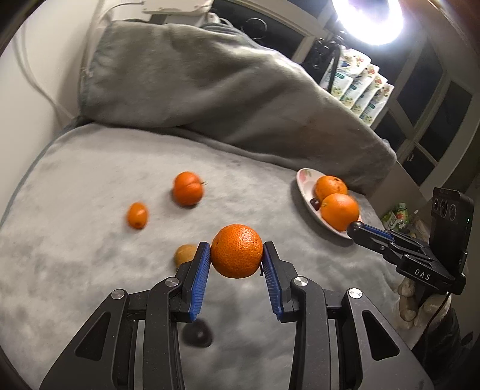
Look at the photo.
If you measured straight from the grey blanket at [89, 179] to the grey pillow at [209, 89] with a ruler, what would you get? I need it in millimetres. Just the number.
224
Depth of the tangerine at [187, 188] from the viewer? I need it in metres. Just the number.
0.206
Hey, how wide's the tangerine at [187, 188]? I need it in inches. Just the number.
1.5
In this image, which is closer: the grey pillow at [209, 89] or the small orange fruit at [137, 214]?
small orange fruit
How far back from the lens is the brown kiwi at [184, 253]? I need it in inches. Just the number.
6.3
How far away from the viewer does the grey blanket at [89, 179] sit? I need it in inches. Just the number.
7.0
